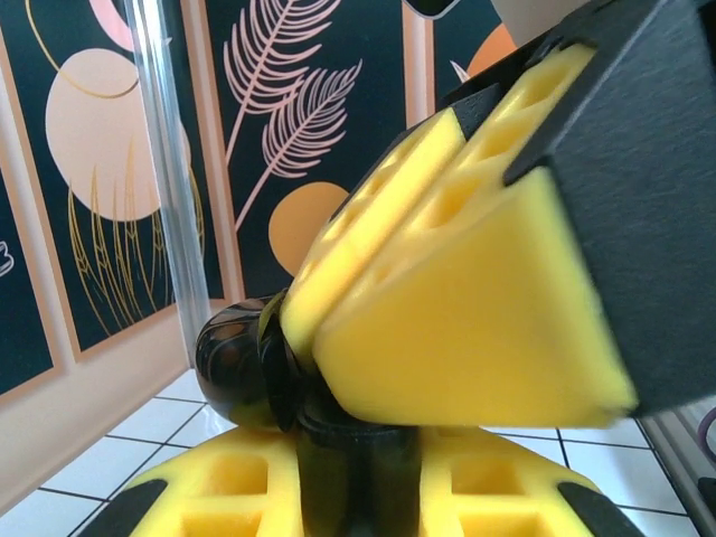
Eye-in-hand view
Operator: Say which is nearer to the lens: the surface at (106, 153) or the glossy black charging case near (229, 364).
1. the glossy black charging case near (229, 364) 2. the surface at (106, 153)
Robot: 1
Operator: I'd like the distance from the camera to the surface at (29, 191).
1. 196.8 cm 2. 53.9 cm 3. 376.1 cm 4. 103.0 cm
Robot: 2
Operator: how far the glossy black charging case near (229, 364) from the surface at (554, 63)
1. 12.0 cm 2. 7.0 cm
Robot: 2
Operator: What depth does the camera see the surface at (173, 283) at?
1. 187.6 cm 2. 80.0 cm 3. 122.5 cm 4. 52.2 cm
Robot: 2
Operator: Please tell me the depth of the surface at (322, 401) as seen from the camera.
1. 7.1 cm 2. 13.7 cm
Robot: 1
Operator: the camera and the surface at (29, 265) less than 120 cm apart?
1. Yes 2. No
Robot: 1
